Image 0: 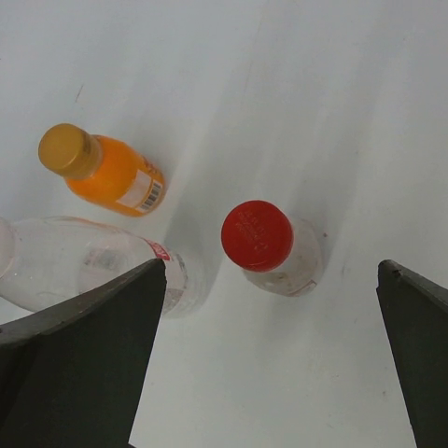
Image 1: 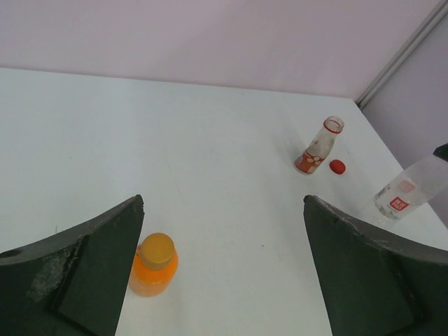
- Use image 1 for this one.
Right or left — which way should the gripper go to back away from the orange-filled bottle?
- Right
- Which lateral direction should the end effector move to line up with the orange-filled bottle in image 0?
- Left
